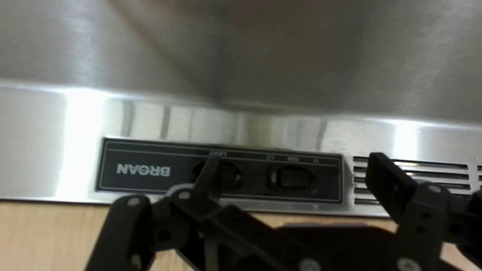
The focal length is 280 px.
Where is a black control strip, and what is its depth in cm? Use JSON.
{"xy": [143, 166], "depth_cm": 15.8}
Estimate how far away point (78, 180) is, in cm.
15.3
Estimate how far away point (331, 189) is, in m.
0.170
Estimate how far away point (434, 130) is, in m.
0.184
